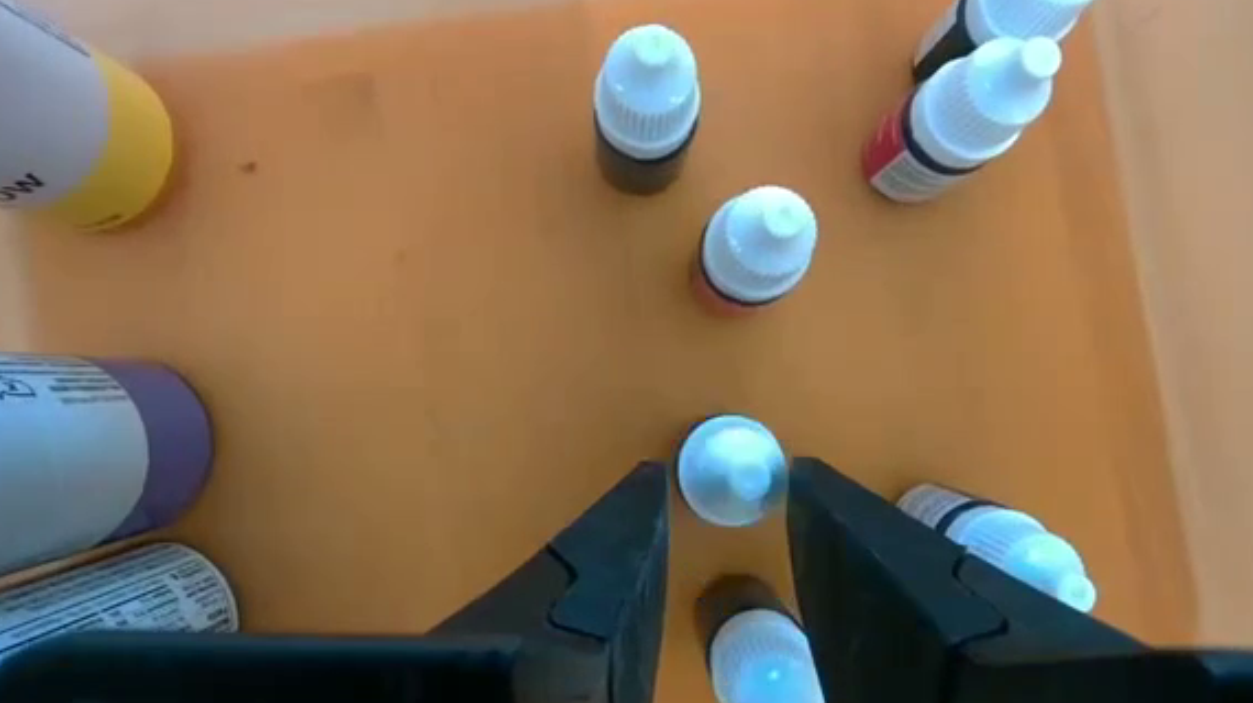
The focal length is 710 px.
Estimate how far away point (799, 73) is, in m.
0.15
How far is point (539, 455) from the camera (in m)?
0.15
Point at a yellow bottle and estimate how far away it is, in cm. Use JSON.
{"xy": [31, 115], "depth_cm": 11.2}
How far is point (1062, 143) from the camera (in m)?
0.15
